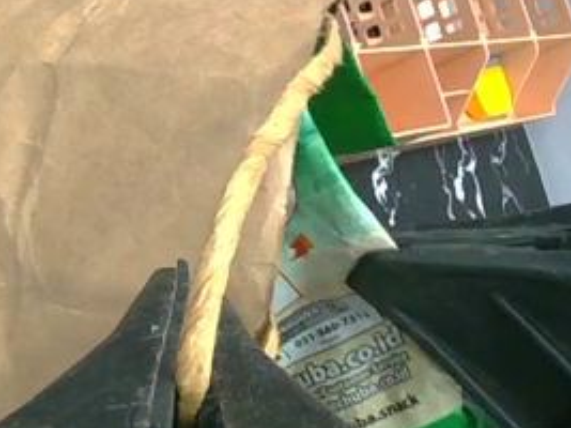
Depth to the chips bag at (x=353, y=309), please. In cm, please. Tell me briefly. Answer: I'd say 23.2 cm.
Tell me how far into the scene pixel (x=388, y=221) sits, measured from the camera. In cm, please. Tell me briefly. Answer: I'd say 69.2 cm.
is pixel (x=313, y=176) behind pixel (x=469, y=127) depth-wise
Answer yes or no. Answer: no
